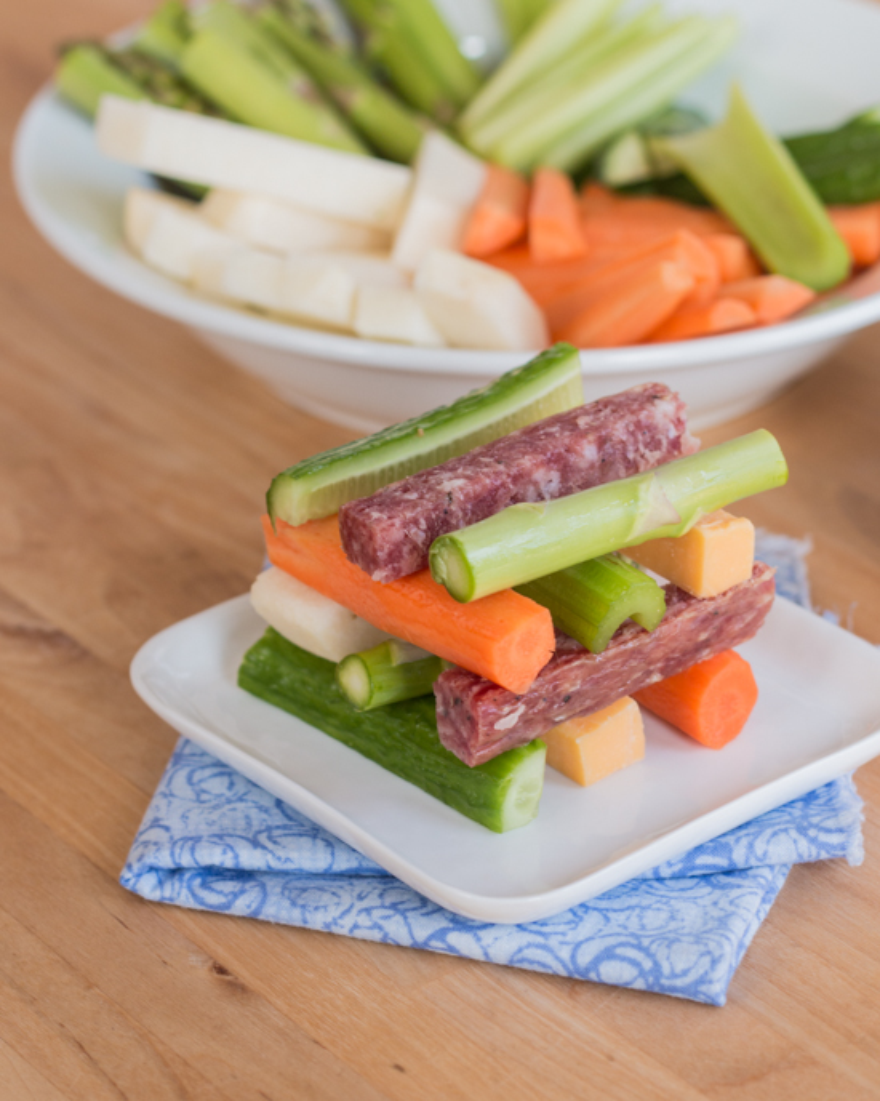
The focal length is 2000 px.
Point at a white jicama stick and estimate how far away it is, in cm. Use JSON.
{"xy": [253, 160], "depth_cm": 67.2}
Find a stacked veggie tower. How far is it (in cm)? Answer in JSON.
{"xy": [517, 589], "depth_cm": 45.6}
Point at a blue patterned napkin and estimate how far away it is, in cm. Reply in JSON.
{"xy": [583, 940], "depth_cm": 44.0}
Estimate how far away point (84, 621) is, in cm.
58.1
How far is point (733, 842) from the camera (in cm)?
46.0
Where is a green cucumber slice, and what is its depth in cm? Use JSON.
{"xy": [429, 437], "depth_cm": 47.5}
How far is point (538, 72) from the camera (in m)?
0.77
